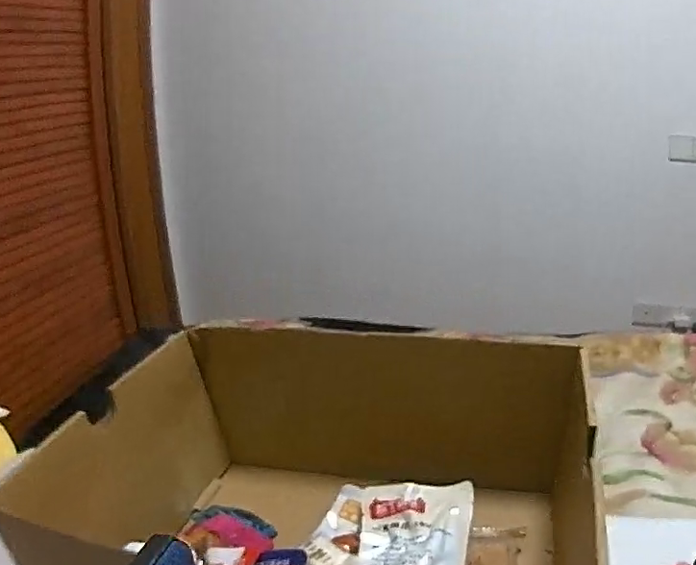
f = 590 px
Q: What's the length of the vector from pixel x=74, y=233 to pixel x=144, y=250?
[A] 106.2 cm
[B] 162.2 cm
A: A
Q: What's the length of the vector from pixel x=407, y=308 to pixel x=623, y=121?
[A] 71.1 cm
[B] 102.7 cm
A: B
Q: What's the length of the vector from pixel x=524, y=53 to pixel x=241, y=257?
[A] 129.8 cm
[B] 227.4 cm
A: A
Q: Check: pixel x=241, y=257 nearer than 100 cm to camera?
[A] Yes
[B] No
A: B
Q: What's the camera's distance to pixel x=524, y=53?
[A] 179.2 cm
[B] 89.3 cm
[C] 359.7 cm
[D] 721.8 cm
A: A
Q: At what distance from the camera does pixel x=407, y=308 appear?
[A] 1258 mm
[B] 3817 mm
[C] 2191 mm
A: C
